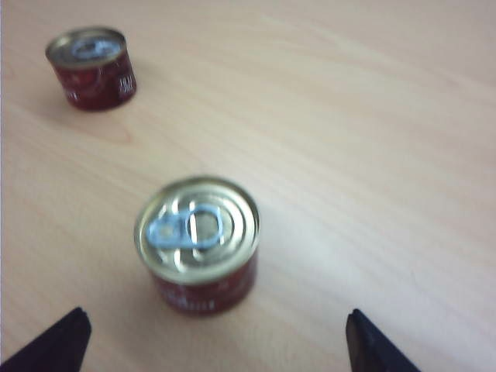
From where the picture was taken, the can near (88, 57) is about 24.3 cm away.
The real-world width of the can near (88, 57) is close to 4.9 cm.
